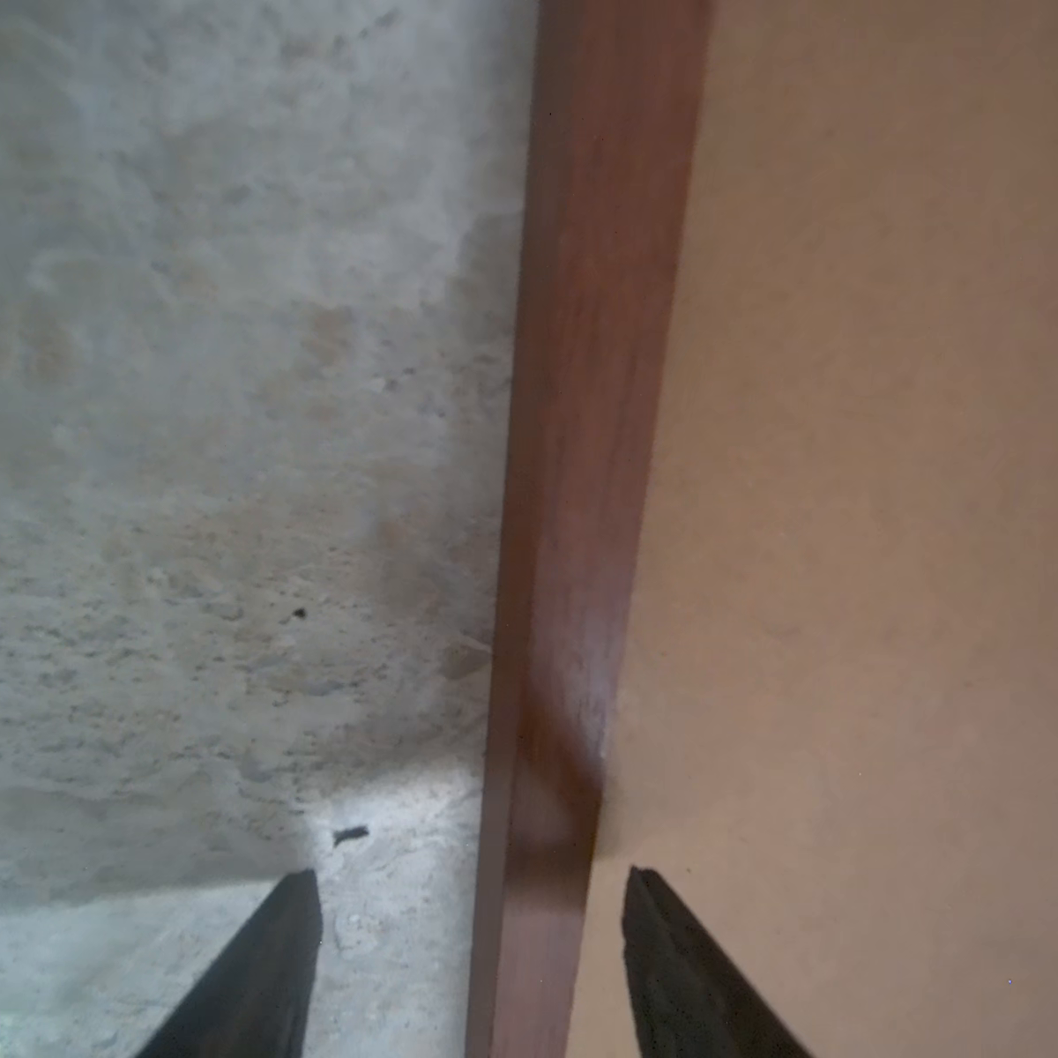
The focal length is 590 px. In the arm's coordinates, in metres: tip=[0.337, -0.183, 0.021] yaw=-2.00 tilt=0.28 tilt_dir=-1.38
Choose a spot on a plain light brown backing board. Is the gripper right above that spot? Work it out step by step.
Plain light brown backing board: pixel (980, 751)
Spot straight below the gripper: (456, 839)
Gap right in the image ≈ 0.111 m
Gap up in the image ≈ 0.002 m
Image right, in the arm's axes = (cos(yaw), sin(yaw)) = (cos(-2.00), sin(-2.00)) = (-0.416, -0.909)
Image up, in the arm's axes = (-sin(yaw), cos(yaw)) = (0.909, -0.416)
Move = gap right × image right + gap up × image up = 0.111 × (-0.416, -0.909) + 0.002 × (0.909, -0.416) = (-0.044, -0.102) m
Target = tip + move = (0.337, -0.183) + (-0.044, -0.102) = (0.293, -0.285) m
Distance to move = √((-0.044)² + (-0.102)²) = 0.111 m
Lined up (within 0.02 m)? 0.111 ≥ 0.02, so no
